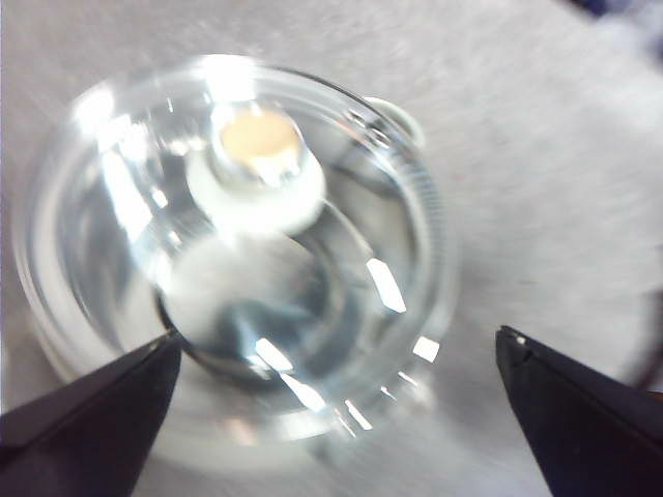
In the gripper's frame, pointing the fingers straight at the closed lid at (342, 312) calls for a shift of 2 mm right and 104 mm down.
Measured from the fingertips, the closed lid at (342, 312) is 237 mm away.
